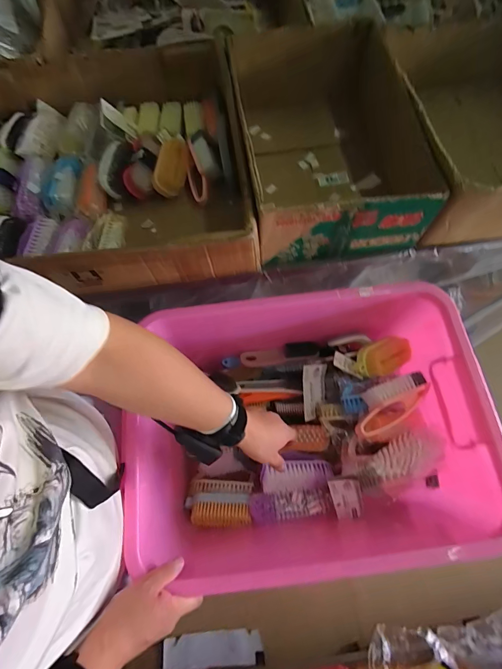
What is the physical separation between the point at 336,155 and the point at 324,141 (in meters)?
0.044

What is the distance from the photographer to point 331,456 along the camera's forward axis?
617 mm

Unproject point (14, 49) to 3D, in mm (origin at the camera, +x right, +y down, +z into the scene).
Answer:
(-476, -573, 659)

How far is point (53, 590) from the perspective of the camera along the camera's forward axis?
0.884 feet

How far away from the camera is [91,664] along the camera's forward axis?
0.336 metres

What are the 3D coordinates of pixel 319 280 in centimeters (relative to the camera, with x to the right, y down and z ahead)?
(13.4, -10.6, 64.2)

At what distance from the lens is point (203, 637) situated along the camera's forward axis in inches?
40.41

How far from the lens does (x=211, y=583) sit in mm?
414

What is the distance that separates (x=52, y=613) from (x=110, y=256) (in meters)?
0.429

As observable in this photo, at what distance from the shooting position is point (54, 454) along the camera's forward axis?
28.5 cm

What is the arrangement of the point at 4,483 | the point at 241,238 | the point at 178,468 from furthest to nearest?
the point at 178,468 > the point at 241,238 > the point at 4,483

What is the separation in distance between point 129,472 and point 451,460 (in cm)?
51.9

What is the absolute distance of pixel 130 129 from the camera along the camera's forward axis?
705 millimetres

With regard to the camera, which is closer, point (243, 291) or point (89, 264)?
point (89, 264)

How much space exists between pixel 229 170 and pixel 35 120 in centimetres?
43.0

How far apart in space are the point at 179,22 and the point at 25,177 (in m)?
0.475

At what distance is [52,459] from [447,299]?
568mm

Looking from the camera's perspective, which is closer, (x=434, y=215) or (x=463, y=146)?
(x=434, y=215)

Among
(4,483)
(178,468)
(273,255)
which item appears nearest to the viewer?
(4,483)

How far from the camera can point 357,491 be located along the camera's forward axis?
531 mm

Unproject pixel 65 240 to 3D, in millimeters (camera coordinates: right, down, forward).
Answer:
(-348, -175, 614)

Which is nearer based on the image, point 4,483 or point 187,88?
point 4,483

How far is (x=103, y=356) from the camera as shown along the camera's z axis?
31.0cm
